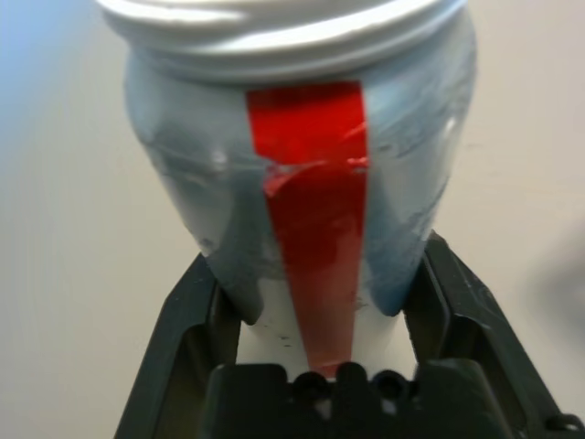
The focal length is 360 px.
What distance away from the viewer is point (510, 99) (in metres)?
0.185

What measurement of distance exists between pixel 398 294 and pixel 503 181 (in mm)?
115

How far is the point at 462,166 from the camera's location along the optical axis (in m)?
0.181

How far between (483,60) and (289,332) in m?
0.195

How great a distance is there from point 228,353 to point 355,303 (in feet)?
0.112

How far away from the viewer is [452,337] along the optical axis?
81mm

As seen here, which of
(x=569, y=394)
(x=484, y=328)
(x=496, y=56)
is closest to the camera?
(x=484, y=328)

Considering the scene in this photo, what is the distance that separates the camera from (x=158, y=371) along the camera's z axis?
0.232 feet

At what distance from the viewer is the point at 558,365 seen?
132mm

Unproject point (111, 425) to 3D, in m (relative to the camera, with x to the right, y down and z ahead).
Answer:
(-0.103, 0.116, 0.203)

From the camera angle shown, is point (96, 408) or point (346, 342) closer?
point (346, 342)

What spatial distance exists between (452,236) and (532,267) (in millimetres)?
34

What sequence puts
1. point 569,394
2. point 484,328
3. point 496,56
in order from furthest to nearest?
1. point 496,56
2. point 569,394
3. point 484,328

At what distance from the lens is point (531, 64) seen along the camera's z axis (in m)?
0.188

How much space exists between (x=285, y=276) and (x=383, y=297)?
0.090ft

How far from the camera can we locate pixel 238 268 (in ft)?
0.236

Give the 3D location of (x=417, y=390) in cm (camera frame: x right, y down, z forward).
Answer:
(2.1, 2.8, 6.0)

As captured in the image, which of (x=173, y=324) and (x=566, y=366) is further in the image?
(x=566, y=366)

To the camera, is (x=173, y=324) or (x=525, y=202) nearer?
(x=173, y=324)

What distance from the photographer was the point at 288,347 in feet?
0.315

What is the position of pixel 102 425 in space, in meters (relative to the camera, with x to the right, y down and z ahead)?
(-0.110, 0.118, 0.206)

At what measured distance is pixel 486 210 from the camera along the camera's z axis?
6.57 inches
